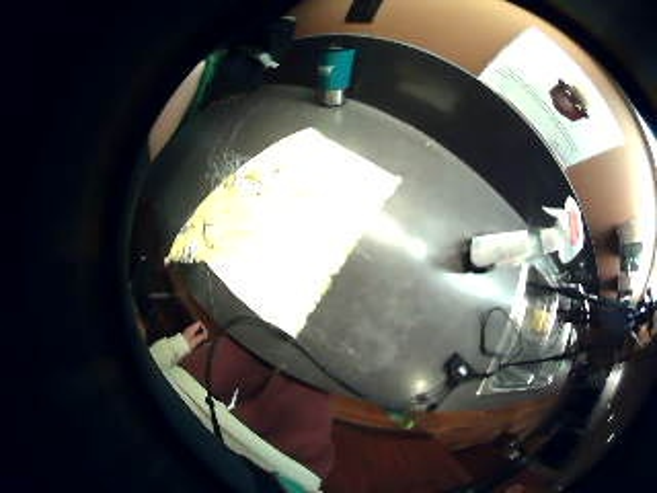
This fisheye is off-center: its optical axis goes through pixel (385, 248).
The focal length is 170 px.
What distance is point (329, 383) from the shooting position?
0.231 m

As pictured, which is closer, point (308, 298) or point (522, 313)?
point (308, 298)

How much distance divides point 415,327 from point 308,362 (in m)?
0.207

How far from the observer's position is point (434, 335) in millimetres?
293

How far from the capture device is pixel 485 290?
0.339m

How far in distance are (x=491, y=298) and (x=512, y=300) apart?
93mm

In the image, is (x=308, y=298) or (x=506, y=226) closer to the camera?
(x=308, y=298)

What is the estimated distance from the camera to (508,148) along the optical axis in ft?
0.980

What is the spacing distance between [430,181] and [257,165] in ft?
1.283

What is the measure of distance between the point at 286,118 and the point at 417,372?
683 millimetres

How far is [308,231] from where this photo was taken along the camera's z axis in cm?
27.2

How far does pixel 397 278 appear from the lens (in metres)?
0.299

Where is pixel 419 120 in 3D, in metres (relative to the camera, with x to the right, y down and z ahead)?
(0.095, -0.352, 0.368)

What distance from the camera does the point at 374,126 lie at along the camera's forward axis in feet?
1.204

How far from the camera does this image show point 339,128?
0.340 m

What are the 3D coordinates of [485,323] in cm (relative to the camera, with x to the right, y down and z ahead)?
(23.3, 17.5, 32.1)

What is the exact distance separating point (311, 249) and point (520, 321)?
595mm

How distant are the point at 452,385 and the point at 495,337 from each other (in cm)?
16.1

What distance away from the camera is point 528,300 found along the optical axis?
1.286 feet

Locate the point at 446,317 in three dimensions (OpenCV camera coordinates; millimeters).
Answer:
(123, 138, 305)
